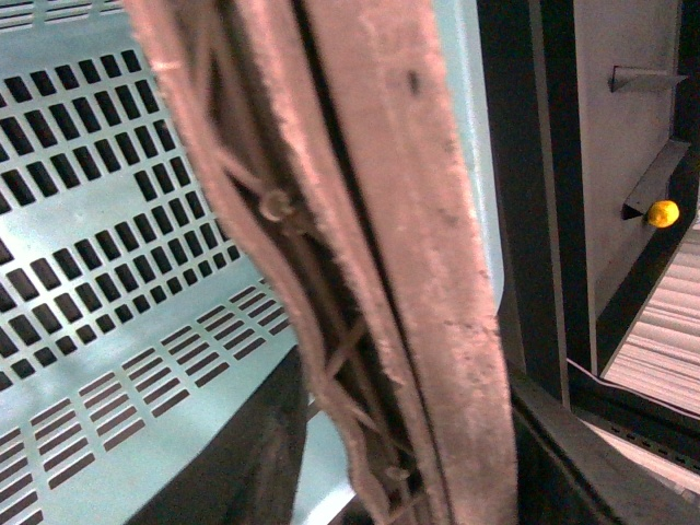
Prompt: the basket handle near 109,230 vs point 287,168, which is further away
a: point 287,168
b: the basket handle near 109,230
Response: b

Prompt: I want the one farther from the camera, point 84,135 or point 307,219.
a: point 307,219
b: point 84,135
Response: b

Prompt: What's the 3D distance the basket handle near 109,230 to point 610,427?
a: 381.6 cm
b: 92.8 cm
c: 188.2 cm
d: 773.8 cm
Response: b

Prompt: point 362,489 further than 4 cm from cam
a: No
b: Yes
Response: b

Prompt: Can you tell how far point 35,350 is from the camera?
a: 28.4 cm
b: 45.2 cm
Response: a

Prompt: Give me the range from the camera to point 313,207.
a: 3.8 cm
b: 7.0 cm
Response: b

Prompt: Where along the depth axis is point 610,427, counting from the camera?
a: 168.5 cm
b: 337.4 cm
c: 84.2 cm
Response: c

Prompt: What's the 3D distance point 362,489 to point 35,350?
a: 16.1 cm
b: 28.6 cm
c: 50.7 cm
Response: b

